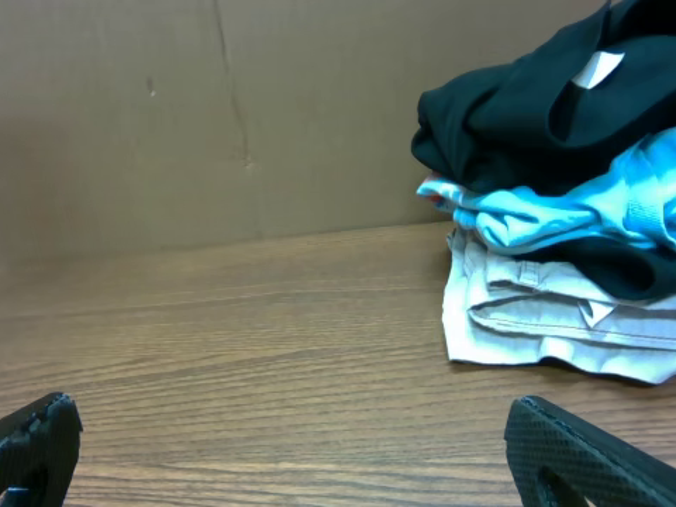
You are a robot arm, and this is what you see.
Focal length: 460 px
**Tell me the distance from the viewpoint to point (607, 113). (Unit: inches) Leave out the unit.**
11.9

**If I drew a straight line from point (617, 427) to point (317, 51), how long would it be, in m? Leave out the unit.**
0.455

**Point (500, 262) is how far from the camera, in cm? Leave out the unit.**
35.6

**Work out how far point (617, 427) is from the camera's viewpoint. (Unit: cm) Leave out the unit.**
31.5

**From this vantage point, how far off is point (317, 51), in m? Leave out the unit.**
0.526

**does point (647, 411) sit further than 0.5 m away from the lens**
no

